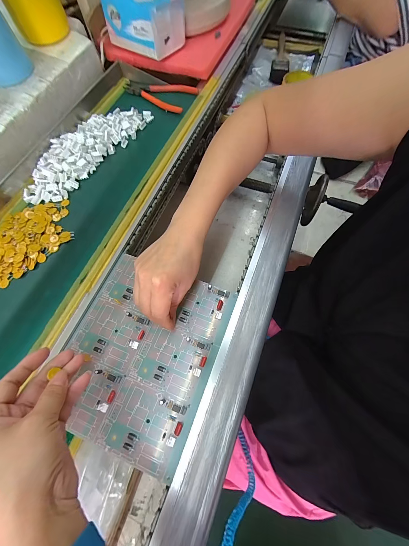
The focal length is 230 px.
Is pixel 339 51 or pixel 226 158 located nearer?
pixel 226 158

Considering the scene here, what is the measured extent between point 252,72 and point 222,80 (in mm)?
197

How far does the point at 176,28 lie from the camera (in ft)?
1.46

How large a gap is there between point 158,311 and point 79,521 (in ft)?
0.53

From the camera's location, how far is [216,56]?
18.83 inches

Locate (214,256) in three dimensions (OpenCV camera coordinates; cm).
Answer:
(2.0, -3.3, 45.2)

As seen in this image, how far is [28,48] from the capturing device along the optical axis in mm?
428

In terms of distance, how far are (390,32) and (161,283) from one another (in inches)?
31.62

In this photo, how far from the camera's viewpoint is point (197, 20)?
18.15 inches

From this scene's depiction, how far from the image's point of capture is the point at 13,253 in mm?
317

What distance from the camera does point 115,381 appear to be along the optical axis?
0.27 metres

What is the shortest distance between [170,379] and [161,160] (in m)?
0.34

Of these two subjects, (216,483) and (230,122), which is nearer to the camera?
(216,483)

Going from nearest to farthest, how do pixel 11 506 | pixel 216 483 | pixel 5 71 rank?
pixel 11 506 → pixel 216 483 → pixel 5 71

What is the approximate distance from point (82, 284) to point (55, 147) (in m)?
0.25

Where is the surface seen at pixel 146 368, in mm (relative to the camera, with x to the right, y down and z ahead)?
(-71, 116, 278)

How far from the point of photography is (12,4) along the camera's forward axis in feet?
1.24

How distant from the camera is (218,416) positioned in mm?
247

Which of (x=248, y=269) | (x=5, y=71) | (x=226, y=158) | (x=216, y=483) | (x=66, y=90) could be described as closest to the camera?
(x=216, y=483)

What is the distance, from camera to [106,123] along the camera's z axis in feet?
1.35

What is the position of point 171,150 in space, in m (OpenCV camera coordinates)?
(-0.059, -0.217, 0.406)

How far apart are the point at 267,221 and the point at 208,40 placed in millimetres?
430

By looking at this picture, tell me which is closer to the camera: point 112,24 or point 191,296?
point 191,296
